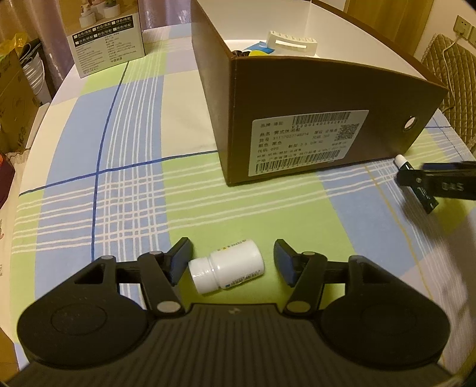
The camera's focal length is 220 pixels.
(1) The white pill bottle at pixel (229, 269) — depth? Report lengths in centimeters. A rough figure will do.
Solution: Approximately 13 centimeters.
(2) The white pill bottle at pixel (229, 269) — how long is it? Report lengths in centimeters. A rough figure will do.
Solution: Around 5 centimeters long.
